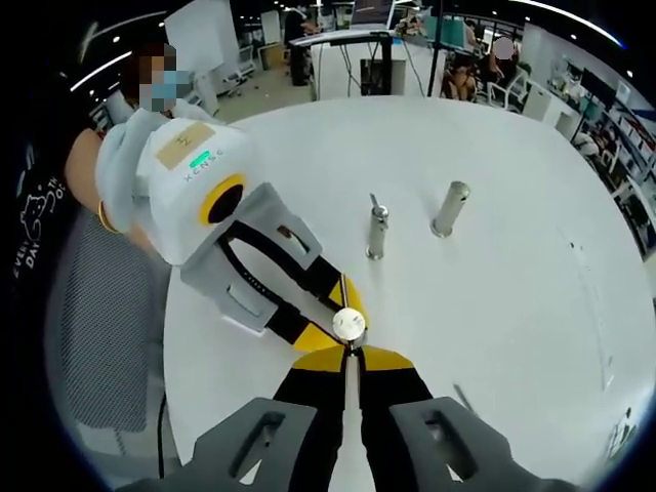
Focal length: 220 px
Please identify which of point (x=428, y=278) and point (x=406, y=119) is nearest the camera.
point (x=428, y=278)
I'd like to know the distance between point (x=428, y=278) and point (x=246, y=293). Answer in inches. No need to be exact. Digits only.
6
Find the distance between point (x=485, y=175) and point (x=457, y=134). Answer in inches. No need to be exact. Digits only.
5
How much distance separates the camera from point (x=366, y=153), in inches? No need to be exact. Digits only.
12
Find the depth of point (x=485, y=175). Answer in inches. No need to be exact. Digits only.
11
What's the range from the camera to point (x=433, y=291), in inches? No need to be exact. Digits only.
7
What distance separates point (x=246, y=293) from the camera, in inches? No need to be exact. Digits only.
5
